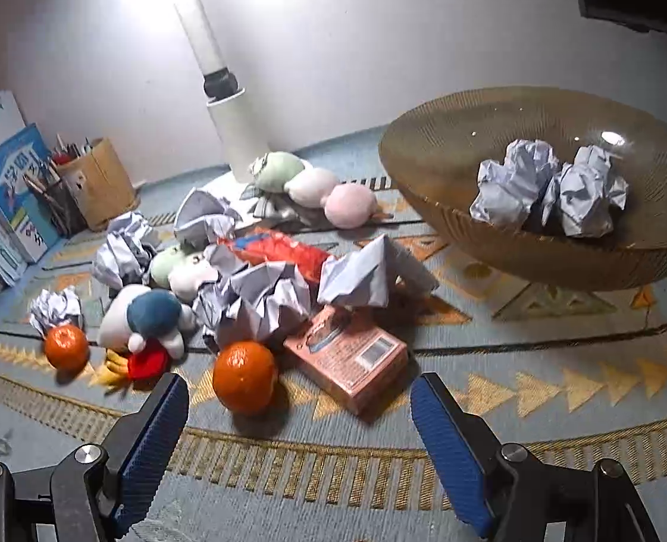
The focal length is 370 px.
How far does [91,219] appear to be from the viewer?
455 mm

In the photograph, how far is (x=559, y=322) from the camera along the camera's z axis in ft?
0.613

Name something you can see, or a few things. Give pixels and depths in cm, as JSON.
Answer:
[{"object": "brown bowl", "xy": [590, 271], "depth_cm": 13.7}, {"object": "red packet", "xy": [287, 247], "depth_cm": 25.3}, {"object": "pink box", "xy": [346, 354], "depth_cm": 18.4}]

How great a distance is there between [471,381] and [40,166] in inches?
27.09

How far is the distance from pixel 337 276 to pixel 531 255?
101mm

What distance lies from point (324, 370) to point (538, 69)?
390 millimetres

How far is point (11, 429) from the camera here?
202mm

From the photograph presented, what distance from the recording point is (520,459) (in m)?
0.070

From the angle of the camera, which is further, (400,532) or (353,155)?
(353,155)

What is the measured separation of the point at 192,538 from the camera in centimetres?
13.5

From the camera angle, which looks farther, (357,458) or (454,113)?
(454,113)

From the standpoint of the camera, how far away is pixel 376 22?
327 millimetres

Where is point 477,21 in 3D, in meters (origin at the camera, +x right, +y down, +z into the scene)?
(0.160, -0.264, 0.303)

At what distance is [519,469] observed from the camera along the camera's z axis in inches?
2.63

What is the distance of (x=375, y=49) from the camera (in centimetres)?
34.8

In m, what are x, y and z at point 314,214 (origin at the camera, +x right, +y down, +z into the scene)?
(-0.016, -0.049, 0.318)

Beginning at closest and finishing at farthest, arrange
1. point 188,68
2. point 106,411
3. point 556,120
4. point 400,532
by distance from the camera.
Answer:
point 400,532, point 106,411, point 556,120, point 188,68

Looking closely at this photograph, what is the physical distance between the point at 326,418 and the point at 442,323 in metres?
0.087
